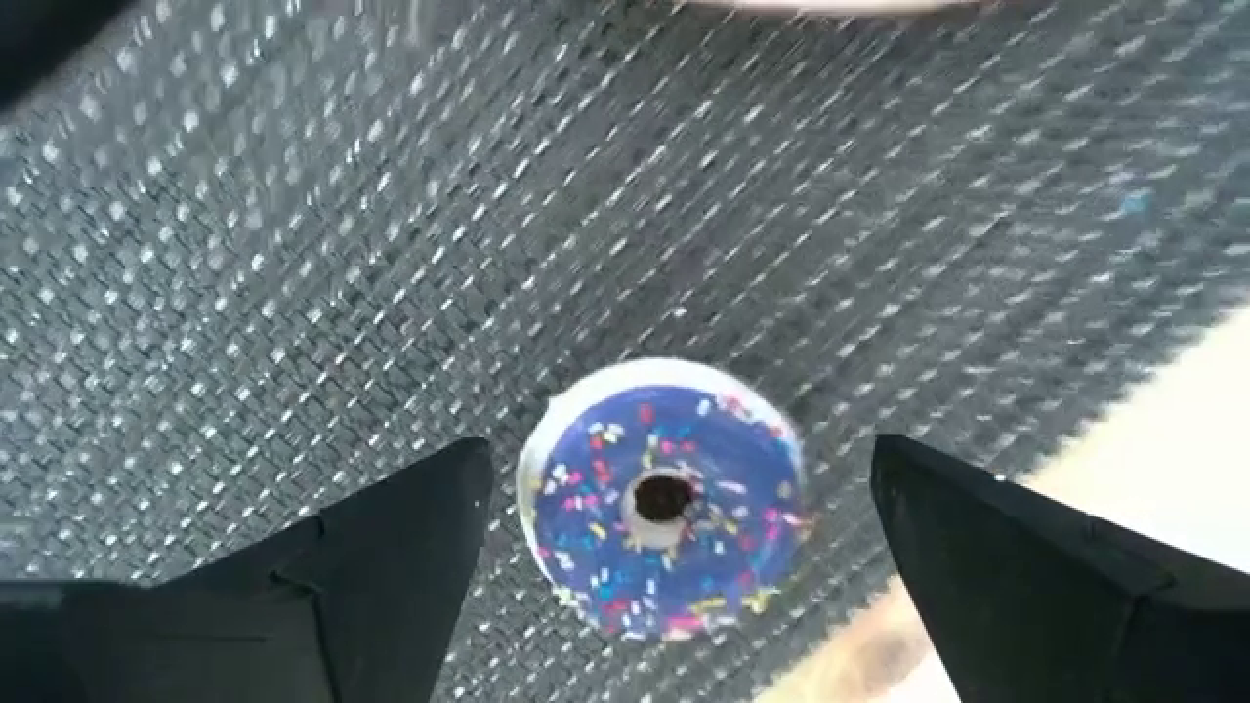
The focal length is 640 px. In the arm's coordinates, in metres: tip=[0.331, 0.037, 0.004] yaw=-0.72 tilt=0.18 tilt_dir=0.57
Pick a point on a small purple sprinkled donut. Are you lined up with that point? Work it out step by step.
Small purple sprinkled donut: at (661, 496)
Going straight down, the gripper lands at: (688, 469)
Offset right in the image: about -0.005 m
Offset up in the image: about -0.003 m
Image right, in the arm's axes = (cos(yaw), sin(yaw)) = (cos(-0.72), sin(-0.72)) = (0.752, -0.659)
Image up, in the arm's axes = (-sin(yaw), cos(yaw)) = (0.659, 0.752)
Move = offset right * image right + offset up * image up = -0.005 * (0.752, -0.659) + (-0.003) * (0.659, 0.752) = (-0.006, 0.001) m
Goal = tip + move = (0.331, 0.037) + (-0.006, 0.001) = (0.325, 0.038) m
Distance to move = sqrt((-0.006)^2 + 0.001^2) = 0.006 m
Lined up (within 0.02 m)? 0.006 < 0.02, so yes
